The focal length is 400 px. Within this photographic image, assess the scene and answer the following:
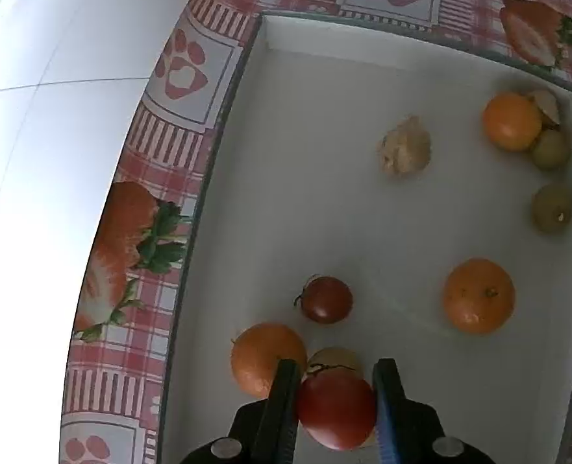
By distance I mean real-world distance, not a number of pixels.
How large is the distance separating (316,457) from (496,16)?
0.328 meters

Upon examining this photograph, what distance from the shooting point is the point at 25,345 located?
771mm

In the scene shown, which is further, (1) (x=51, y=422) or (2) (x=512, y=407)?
(1) (x=51, y=422)

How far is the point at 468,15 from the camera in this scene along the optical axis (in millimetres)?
246

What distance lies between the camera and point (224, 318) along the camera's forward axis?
205mm

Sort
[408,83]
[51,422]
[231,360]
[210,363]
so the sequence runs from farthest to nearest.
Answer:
[51,422] > [408,83] > [210,363] > [231,360]

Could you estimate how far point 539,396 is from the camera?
0.594 ft

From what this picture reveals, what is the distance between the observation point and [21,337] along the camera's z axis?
2.545 ft

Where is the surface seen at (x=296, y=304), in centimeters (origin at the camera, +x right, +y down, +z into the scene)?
(0.5, 3.7, 20.3)

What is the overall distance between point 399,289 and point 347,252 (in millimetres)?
34

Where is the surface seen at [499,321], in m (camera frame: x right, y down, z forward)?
(0.102, 0.042, 0.169)

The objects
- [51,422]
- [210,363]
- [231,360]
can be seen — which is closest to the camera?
[231,360]

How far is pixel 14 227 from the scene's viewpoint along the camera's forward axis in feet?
2.732

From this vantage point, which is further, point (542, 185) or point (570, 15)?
point (570, 15)

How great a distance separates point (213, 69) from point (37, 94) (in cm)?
98.4

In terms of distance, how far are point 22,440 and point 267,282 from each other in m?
0.953

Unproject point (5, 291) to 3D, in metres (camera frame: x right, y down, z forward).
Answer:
(-0.698, 0.122, 0.801)

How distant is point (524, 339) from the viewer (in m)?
0.190

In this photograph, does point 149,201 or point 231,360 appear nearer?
point 231,360

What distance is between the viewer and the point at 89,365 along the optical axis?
187 millimetres

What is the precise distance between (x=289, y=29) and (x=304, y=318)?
171 millimetres

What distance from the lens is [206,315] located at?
0.672 feet

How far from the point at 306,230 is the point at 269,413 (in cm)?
13.3
